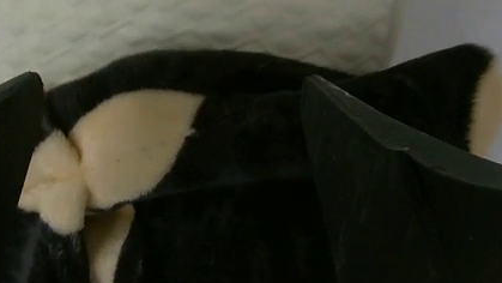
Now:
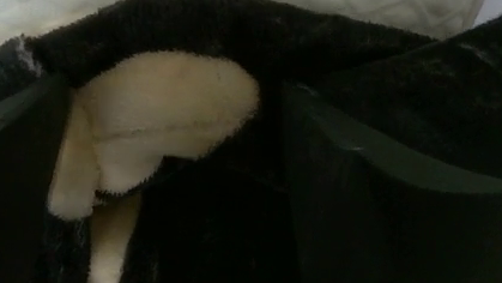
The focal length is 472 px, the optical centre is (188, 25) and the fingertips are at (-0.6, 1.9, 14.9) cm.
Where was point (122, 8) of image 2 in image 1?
[104, 68]
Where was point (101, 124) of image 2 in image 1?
[88, 154]
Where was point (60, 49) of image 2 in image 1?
[62, 98]
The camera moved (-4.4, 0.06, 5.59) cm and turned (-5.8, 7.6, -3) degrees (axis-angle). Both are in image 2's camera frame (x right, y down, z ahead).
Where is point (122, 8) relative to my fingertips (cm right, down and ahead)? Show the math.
Match in image 1: (104, 68)
Lens distortion: small
With the camera's turn undone = (104, 68) rotated by (5.8, -7.6, 3) degrees = (37, 14)
Disparity in x = 37 - 122 = -85 px
Pixels from centre = 37 - 188 = -151 px
Depth = (focal length * move right - pixels from centre * move ahead) / disparity = (472 * (-4.4) - (-151) * 5.59) / (-85) = (-2076.8 - (-844.09)) / (-85) = -1232.71 / (-85) = 14.5 cm
Right of the camera = (x - centre x) * depth / focal length = (122 - 188) * 14.5 / 472 = -2.0 cm
Down from the camera = (y - centre y) * depth / focal length = (8 - 25) * 14.5 / 472 = -0.5 cm
From the fingertips = (right, down, depth) - fingertips = (-2.0, -0.5, 14.5) - (-0.6, 1.9, 14.9) = (-1.4, -2.4, -0.4) cm
Between the fingers? no
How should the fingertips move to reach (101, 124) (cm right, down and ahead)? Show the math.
Match in image 1: (88, 154)
Lens distortion: small
With the camera's turn undone = (88, 154) rotated by (5.8, -7.6, 3) degrees = (18, 101)
Disparity in x = 18 - 101 = -83 px
Pixels from centre = 18 - 188 = -170 px
Depth = (focal length * move right - pixels from centre * move ahead) / disparity = (472 * (-4.4) - (-170) * 5.59) / (-83) = (-2076.8 - (-950.3)) / (-83) = -1126.5 / (-83) = 13.6 cm
Right of the camera = (x - centre x) * depth / focal length = (101 - 188) * 13.6 / 472 = -2.5 cm
Down from the camera = (y - centre y) * depth / focal length = (124 - 25) * 13.6 / 472 = 2.9 cm
From the fingertips = (right, down, depth) - fingertips = (-2.5, 2.9, 13.6) - (-0.6, 1.9, 14.9) = (-1.9, 1.0, -1.3) cm
Between the fingers? yes
